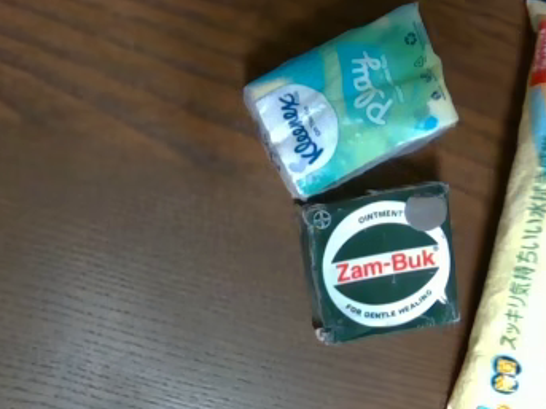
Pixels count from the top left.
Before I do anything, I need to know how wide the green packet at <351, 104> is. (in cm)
5.1 centimetres wide.
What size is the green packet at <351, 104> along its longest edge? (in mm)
Roughly 76 millimetres.
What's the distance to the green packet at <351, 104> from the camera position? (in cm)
Depth: 20.3 centimetres.
